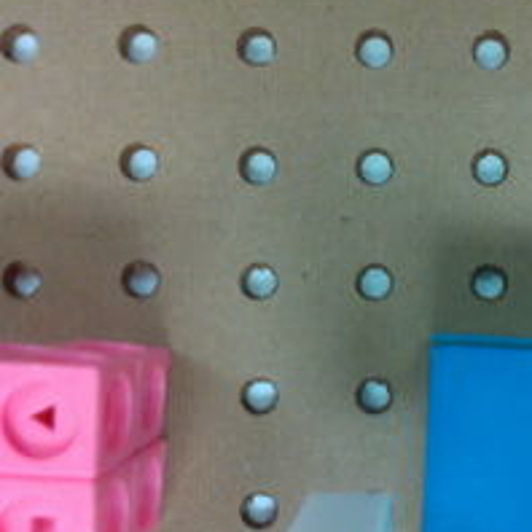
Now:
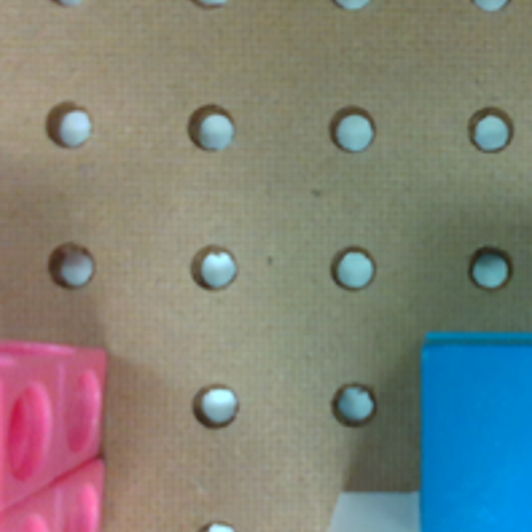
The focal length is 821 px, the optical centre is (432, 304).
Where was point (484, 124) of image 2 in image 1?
[485, 162]
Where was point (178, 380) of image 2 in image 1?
[228, 374]
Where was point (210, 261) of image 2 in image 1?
[255, 276]
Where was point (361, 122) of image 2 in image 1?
[381, 160]
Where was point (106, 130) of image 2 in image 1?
[169, 166]
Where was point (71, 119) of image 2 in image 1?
[140, 157]
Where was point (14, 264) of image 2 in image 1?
[93, 277]
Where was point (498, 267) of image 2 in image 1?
[495, 281]
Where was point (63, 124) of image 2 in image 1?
[133, 161]
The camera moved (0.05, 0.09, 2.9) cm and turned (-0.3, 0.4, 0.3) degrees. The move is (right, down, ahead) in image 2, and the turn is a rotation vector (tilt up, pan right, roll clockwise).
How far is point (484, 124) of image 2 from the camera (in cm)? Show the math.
In image 1: (485, 162)
Lens distortion: small
Without the rotation = (485, 162) rotated by (0.3, -0.4, -0.3) degrees = (479, 157)
Disparity in y = 157 - 124 = 33 px
Pixels from centre = 157 - 304 = -147 px
Depth = (focal length · move down - pixels from centre · move ahead) / disparity = (821 · 0.09 - (-147) · 2.9) / 33 = (73.89 - (-426.3)) / 33 = 500.19 / 33 = 15.2 cm
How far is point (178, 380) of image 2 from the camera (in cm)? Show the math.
In image 1: (228, 374)
Lens distortion: small
Without the rotation = (228, 374) rotated by (0.3, -0.4, -0.3) degrees = (222, 371)
Disparity in x = 222 - 178 = 44 px
Pixels from centre = 222 - 432 = -210 px
Depth = (focal length · move right - pixels from centre · move ahead) / disparity = (821 · 0.05 - (-210) · 2.9) / 44 = (41.05 - (-609)) / 44 = 650.05 / 44 = 14.8 cm
